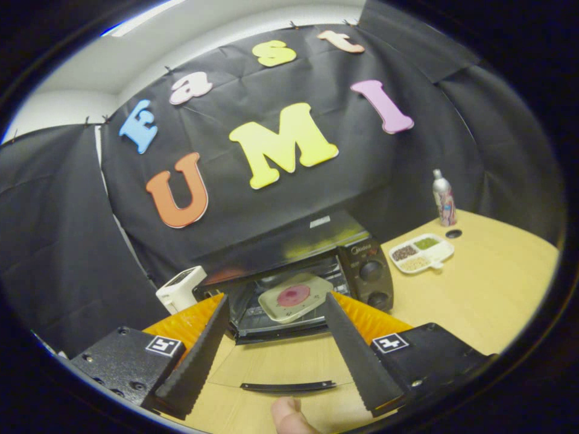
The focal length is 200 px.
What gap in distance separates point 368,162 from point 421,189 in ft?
0.818

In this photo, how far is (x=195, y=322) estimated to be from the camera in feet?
0.305

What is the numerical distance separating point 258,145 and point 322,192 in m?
0.306

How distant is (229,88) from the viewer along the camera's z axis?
648 mm

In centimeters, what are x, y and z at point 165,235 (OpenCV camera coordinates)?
(-56.0, 9.4, 74.5)

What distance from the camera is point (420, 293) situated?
309mm

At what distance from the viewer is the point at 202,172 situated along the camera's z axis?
0.696 metres

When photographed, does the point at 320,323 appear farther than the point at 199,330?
Yes

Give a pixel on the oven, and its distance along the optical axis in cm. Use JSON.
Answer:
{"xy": [301, 283], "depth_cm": 46.0}

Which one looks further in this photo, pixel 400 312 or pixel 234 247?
pixel 234 247

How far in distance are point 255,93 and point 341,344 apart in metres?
0.888

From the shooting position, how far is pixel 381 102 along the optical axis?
58.0 cm

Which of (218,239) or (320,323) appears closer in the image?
(320,323)

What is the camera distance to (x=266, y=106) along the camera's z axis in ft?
2.128

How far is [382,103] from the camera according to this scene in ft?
1.907

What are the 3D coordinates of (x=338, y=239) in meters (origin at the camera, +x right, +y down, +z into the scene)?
(0.083, 0.042, 0.321)

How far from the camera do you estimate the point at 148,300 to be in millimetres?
651

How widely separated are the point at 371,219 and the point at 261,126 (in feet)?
1.853
